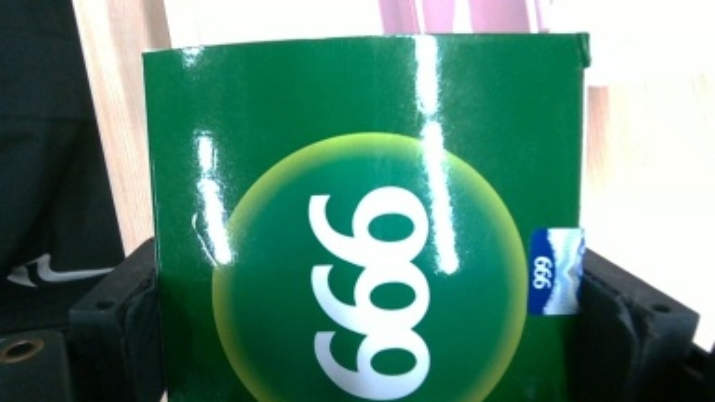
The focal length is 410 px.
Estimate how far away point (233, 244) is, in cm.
7.1
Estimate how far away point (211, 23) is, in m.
0.28
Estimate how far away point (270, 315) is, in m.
0.07
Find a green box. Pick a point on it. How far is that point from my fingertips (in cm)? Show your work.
Where the fingertips would meet: at (351, 246), depth ~ 11.2 cm
Green box: at (365, 159), depth ~ 6.9 cm
Forward = object depth - fingertip depth = 6.9 - 11.2 = -4.3 cm
Right of the fingertips ~ -0.1 cm
Down from the fingertips ~ -1.7 cm
Straight-line distance = sqrt(forward**2 + right**2 + down**2) = sqrt((-4.3)**2 + (-0.1)**2 + (-1.7)**2) = 4.6 cm
